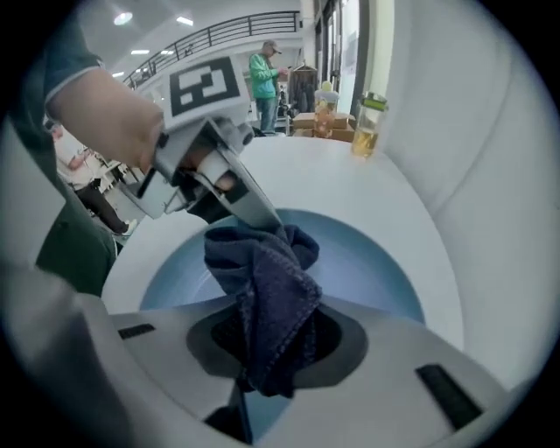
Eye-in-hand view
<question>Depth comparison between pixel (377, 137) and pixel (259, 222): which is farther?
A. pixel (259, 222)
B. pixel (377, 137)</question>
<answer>B</answer>
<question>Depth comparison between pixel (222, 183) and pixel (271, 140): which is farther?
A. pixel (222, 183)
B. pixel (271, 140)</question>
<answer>B</answer>
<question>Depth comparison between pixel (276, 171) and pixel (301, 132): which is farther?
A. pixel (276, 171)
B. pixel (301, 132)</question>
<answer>B</answer>
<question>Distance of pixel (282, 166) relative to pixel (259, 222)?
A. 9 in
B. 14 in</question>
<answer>A</answer>
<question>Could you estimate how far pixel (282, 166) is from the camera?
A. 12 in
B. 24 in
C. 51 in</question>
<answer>A</answer>
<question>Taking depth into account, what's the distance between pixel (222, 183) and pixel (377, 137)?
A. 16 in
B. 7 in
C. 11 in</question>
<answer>A</answer>
